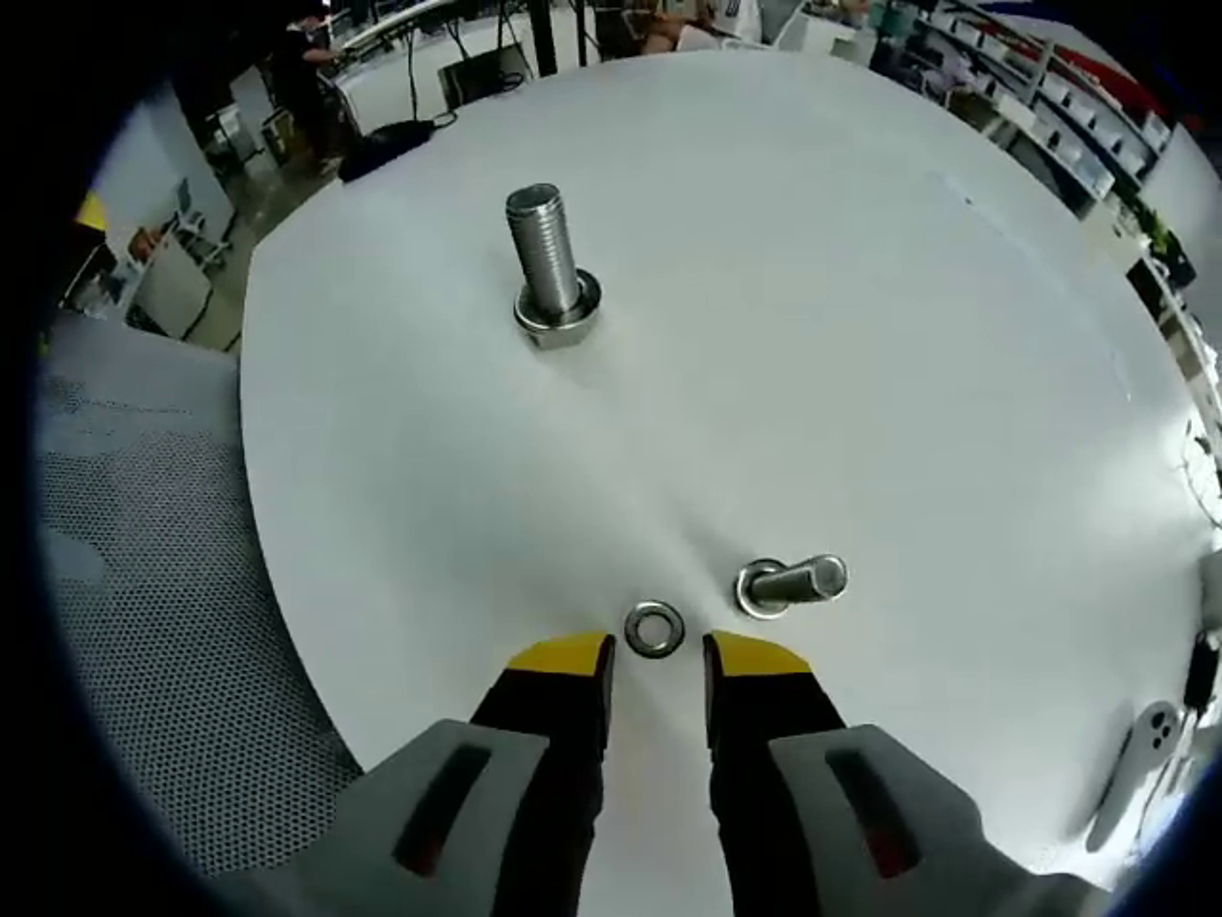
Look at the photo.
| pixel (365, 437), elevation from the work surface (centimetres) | 0 |
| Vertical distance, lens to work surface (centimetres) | 14 |
